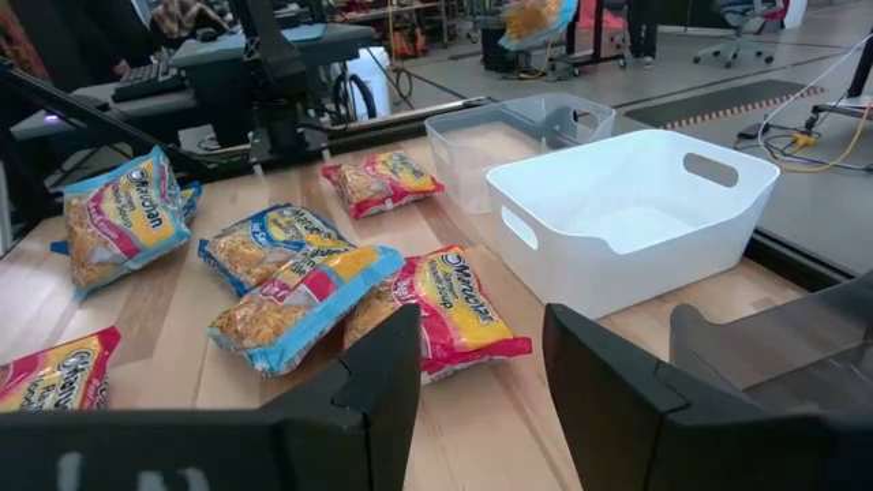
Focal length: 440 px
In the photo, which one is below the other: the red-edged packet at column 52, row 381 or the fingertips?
the red-edged packet at column 52, row 381
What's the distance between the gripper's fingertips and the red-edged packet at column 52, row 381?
about 33 cm
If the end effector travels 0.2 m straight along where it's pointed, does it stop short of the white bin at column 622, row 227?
yes
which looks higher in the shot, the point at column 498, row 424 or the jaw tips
the jaw tips
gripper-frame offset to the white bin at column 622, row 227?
right by 17 cm, down by 8 cm, forward by 32 cm
